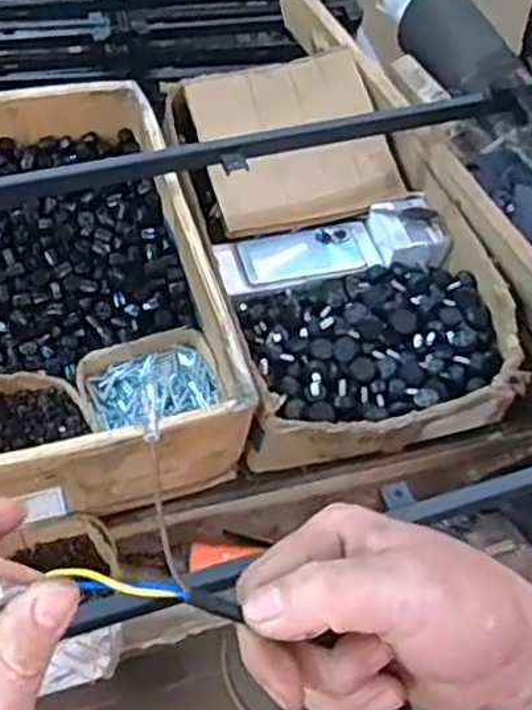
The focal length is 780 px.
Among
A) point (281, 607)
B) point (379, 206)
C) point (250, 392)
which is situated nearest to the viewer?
point (281, 607)

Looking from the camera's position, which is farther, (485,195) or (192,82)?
(192,82)

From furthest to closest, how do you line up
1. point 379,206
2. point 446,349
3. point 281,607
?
1. point 379,206
2. point 446,349
3. point 281,607

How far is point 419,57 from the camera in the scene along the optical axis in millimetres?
1221

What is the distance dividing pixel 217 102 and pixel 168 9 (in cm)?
60.2

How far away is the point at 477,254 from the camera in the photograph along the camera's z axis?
994 mm

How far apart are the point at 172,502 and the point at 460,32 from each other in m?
0.81

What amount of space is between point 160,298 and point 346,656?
26.64 inches

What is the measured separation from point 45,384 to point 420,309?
0.45 meters

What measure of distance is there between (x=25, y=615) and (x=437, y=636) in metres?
0.16

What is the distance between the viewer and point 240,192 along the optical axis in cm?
102.9

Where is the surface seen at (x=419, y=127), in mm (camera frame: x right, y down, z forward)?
(208, -309, 1061)

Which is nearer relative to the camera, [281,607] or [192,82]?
[281,607]

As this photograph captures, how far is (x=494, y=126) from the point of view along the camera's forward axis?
1074 mm

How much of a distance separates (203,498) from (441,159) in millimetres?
526

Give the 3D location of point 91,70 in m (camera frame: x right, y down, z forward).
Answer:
(-0.363, -0.595, 1.568)

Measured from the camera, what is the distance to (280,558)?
0.35m

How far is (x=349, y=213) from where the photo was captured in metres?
1.06

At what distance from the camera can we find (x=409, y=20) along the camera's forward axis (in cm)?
124.6

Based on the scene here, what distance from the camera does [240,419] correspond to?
80.7cm

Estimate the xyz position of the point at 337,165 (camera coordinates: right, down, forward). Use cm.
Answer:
(9.7, -25.7, 105.8)

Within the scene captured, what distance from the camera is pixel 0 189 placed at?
98.8 cm
